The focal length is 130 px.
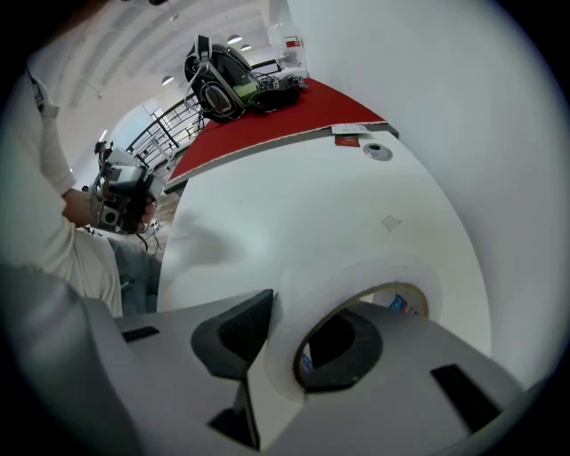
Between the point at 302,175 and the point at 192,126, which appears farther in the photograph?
the point at 192,126

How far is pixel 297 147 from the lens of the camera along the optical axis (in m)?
0.31

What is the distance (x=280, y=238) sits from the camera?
0.668 ft

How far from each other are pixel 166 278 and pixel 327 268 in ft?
1.03

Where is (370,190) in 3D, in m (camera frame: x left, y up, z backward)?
(-0.145, 0.062, -0.210)

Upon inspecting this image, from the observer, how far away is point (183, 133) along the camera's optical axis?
10.838 ft

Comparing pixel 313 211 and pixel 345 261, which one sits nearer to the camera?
pixel 345 261

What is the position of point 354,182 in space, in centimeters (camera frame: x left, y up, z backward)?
(-12.3, 7.9, -22.4)

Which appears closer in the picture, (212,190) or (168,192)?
(212,190)

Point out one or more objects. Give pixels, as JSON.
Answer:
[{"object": "roll", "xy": [356, 284]}]

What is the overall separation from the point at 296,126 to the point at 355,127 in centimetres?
18.8

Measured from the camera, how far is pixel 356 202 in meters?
0.20

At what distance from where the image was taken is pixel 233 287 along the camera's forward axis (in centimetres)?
18.0

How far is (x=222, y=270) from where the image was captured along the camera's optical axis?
0.20 meters

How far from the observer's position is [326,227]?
0.644 ft

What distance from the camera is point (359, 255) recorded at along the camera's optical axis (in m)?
0.17

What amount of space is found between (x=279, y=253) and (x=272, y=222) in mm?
55

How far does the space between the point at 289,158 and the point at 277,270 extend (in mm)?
245
